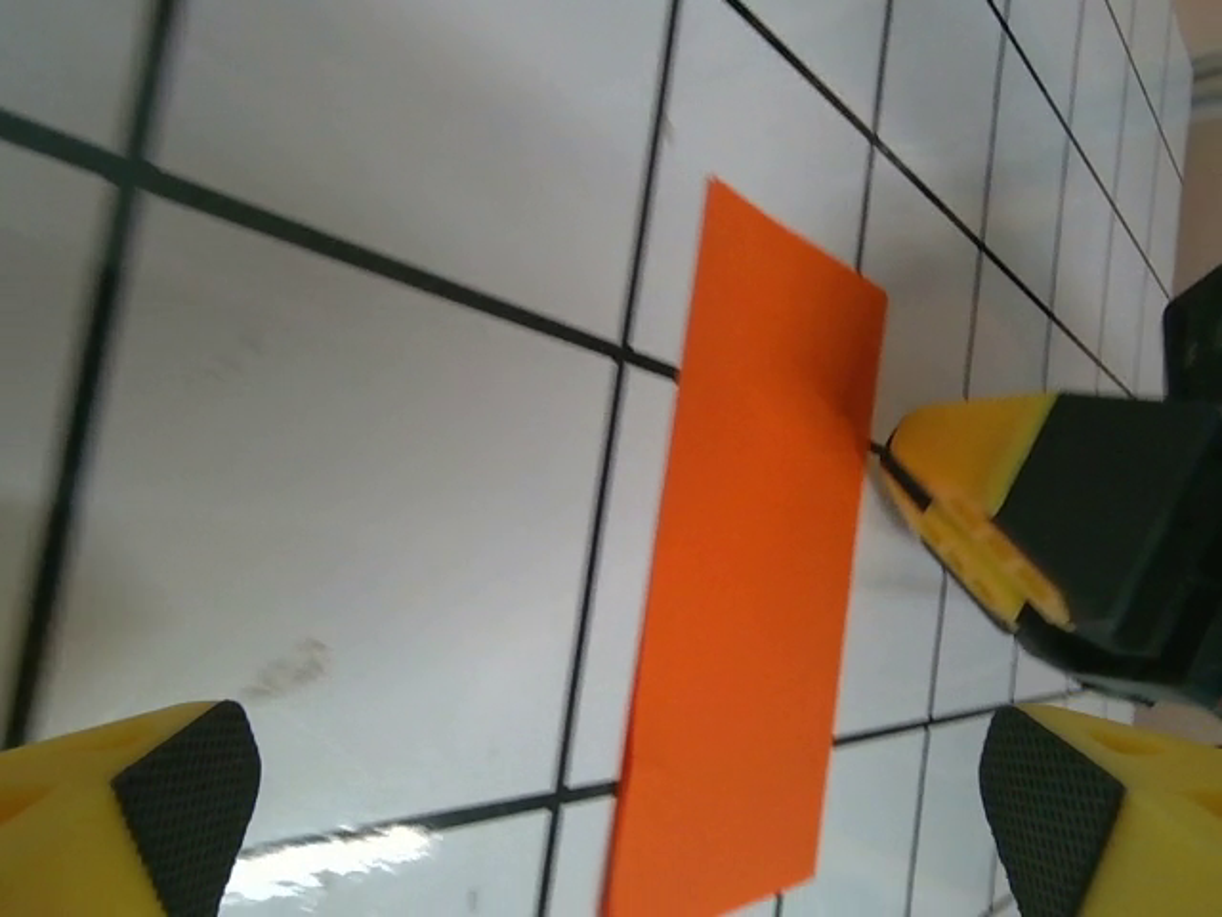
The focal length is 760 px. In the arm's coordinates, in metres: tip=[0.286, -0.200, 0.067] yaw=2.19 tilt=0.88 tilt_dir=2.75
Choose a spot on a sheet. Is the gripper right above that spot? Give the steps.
Sheet: pixel (760, 554)
Going straight down, the gripper lands at: (381, 646)
Gap right in the picture ≈ 0.118 m
Gap up in the picture ≈ 0.003 m
Picture right, in the arm's axes = (cos(yaw), sin(yaw)) = (cos(2.19), sin(2.19)) = (-0.580, 0.814)
Picture up, in the arm's axes = (-sin(yaw), cos(yaw)) = (-0.814, -0.580)
Move = gap right × picture right + gap up × picture up = 0.118 × (-0.580, 0.814) + 0.003 × (-0.814, -0.580) = (-0.071, 0.094) m
Goal = tip + move = (0.286, -0.200) + (-0.071, 0.094) = (0.215, -0.106) m
Distance to move = √((-0.071)² + 0.094²) = 0.118 m
Lined up (within 0.02 m)? 0.118 ≥ 0.02, so no
